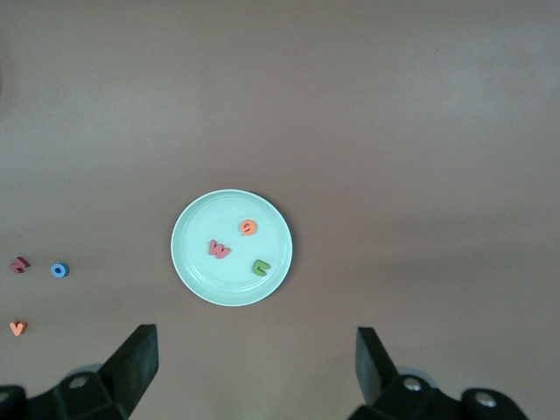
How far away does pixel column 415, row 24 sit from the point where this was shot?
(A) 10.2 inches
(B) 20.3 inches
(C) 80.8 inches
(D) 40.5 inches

B

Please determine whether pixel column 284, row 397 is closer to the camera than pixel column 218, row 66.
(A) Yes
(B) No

B

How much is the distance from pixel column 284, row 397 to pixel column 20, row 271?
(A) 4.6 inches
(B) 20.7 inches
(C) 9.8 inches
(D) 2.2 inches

B

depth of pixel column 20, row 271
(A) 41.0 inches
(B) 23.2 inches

B

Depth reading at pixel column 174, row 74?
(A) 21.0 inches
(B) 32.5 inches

A

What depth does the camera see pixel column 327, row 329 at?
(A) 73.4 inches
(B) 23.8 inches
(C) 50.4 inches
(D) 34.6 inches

B

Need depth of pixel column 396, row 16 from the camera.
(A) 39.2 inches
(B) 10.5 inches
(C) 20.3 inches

C

